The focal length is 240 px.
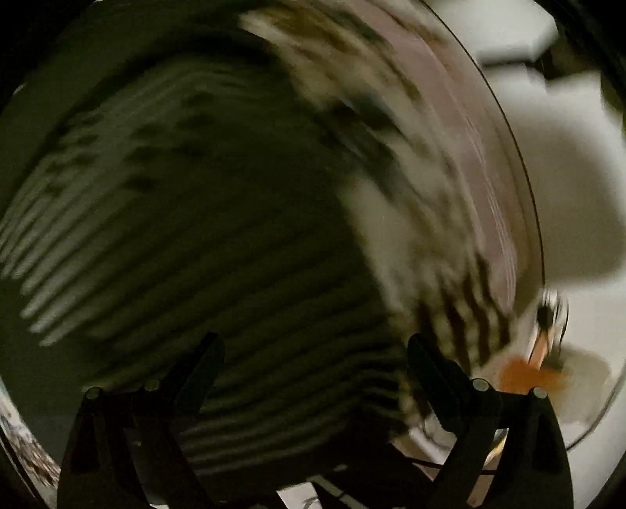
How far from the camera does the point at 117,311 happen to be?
12.5cm

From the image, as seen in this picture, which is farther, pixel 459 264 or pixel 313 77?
pixel 459 264

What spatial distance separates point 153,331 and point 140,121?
15.0cm

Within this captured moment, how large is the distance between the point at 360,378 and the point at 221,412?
0.112m

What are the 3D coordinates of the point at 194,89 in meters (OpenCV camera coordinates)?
(-0.088, -0.128, 0.123)

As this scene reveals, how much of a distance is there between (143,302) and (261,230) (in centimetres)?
9.5

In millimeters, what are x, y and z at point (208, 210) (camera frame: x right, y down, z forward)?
(-67, -35, 138)

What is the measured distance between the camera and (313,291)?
6.27 inches

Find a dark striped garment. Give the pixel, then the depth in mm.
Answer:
[187,219], 135 mm

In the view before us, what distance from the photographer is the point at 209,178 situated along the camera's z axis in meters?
0.136

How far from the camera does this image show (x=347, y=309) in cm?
16.7

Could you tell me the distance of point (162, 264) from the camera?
0.132 metres

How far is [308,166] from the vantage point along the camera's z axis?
0.497 feet

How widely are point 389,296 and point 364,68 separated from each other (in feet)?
0.640

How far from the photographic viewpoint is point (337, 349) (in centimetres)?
16.7

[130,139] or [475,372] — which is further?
[475,372]

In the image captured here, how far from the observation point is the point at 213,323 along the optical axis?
0.144m

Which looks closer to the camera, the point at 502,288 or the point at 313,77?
the point at 313,77
